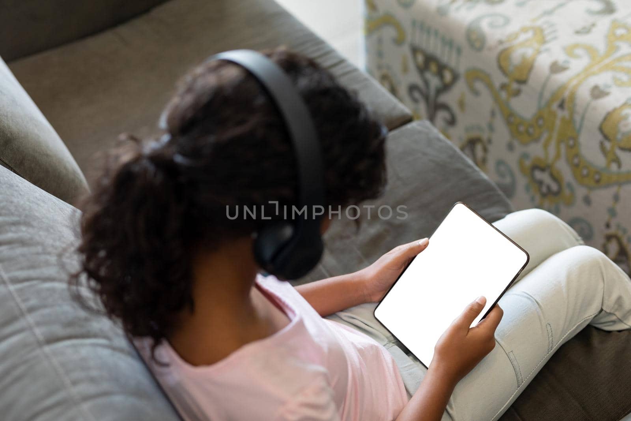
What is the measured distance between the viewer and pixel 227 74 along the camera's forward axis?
491 mm

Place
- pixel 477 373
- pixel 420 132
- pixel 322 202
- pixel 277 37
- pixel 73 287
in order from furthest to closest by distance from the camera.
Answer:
pixel 277 37, pixel 420 132, pixel 477 373, pixel 73 287, pixel 322 202

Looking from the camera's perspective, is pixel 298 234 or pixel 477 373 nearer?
pixel 298 234

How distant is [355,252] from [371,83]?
0.51m

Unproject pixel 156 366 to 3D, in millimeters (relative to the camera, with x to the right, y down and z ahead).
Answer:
(-182, 179, 612)

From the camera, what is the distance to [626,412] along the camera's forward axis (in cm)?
80

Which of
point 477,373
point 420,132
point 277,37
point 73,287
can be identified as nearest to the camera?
point 73,287

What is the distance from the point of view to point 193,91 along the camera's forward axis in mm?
495

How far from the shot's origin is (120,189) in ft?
1.64

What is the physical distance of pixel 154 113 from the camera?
52.9 inches

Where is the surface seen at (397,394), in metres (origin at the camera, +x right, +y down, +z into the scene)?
(0.11, 0.26, 0.75)

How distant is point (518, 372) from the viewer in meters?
0.78

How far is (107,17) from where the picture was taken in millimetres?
1572

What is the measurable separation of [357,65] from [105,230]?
1783mm

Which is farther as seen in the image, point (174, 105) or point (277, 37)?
point (277, 37)

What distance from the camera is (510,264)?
0.81 metres

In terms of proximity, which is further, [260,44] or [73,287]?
[260,44]

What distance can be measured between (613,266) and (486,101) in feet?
2.28

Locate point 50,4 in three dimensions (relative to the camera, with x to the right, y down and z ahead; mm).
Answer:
(-737, -572, 1484)

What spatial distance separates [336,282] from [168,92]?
781 mm

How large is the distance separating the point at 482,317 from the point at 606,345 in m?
0.25

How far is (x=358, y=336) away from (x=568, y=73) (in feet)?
2.88

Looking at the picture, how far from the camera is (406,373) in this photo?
0.79 m
